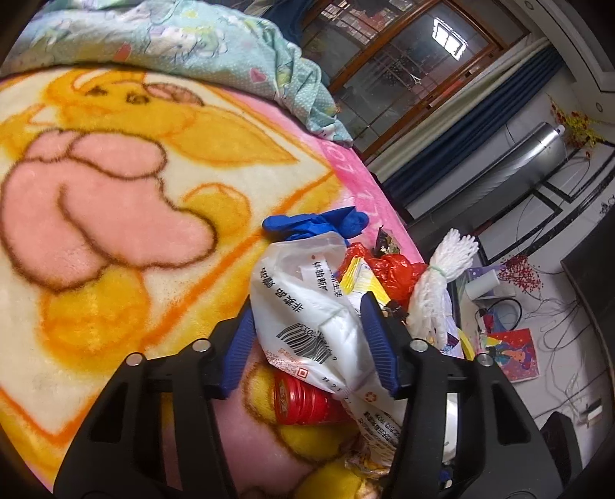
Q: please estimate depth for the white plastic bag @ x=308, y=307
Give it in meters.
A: Around 0.106 m
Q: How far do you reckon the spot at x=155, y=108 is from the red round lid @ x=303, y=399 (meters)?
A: Around 0.277 m
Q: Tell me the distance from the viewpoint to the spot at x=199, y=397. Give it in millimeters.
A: Around 53 mm
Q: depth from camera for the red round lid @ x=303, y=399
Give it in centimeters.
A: Around 10.3 cm
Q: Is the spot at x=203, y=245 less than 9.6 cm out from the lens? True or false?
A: False
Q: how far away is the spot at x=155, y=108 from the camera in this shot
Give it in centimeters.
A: Around 17.5 cm
